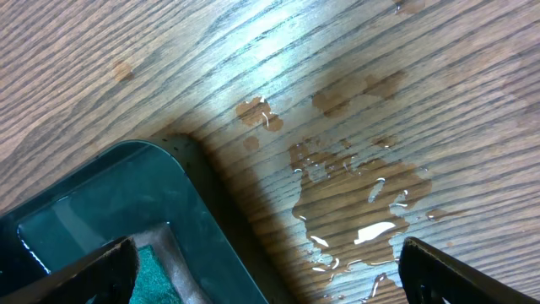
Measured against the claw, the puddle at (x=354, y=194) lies right.
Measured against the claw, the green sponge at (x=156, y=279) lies left.
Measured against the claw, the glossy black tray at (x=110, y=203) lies left.
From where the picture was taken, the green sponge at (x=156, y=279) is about one hundred seventy-two millimetres away.
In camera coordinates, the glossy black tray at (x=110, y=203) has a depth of one hundred ninety millimetres.
